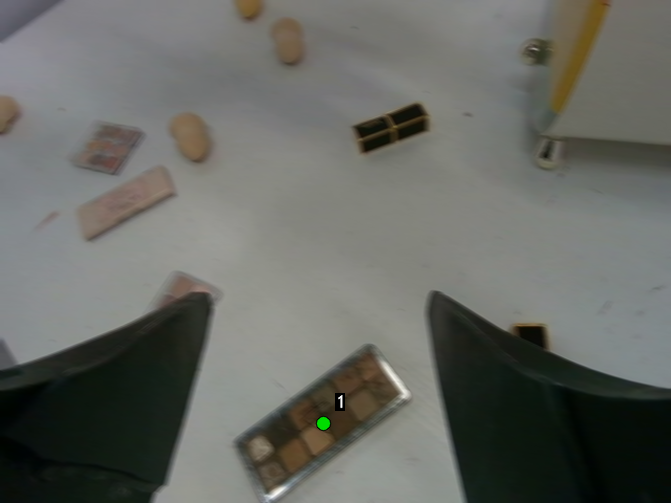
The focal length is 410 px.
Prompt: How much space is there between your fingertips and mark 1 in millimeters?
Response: 193 mm.

